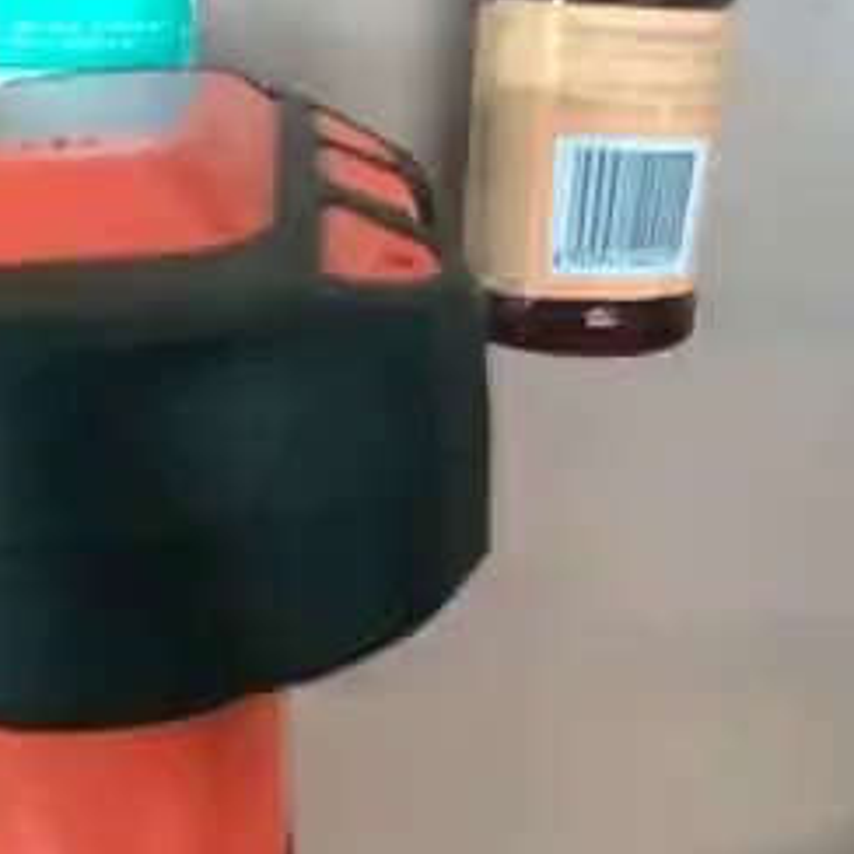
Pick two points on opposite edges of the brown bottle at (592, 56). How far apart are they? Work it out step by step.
True span: about 4.3 cm
Edge pixels: (469, 39), (726, 75)
Span in the image = sqrt((726 - 469)^2 + (75 - 39)^2) = 260 px
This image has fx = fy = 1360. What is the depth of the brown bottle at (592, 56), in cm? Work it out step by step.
Distance from the camera = focal length * true span / span in the image = 1360 * 4.3 / 260 = 22.5 cm
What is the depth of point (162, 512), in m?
0.08
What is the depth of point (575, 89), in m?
0.22
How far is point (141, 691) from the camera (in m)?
0.08
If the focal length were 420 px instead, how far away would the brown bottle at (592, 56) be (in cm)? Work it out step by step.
Distance from the camera = focal length * true span / span in the image = 420 * 4.3 / 260 = 6.9 cm
